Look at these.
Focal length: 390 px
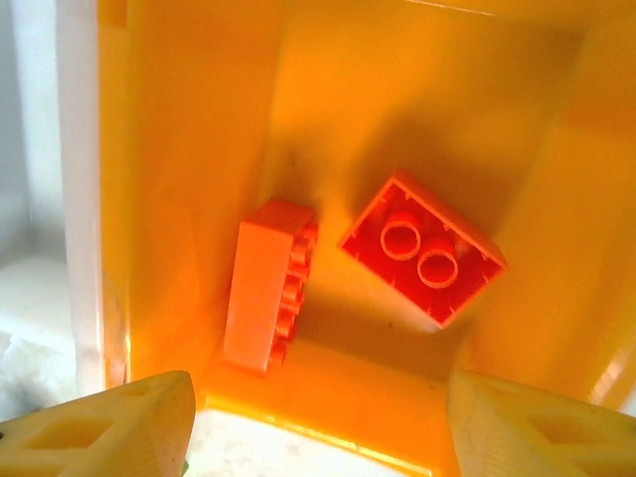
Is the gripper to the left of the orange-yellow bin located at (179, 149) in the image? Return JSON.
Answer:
{"result": false}
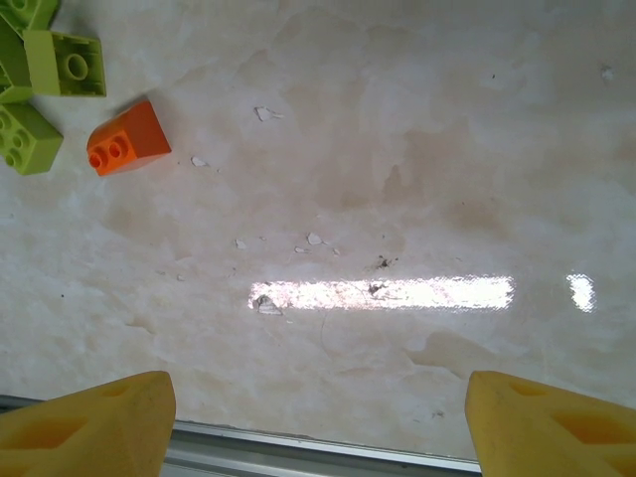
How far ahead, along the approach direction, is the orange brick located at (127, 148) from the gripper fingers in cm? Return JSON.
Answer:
{"result_cm": 14.0}
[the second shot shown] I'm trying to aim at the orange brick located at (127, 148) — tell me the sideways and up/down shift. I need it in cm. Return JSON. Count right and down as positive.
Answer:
{"right_cm": -10.2, "down_cm": -2.8}
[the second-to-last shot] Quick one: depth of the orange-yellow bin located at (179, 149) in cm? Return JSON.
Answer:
{"result_cm": 9.9}
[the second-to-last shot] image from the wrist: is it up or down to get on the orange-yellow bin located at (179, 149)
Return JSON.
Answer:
{"result": "up"}
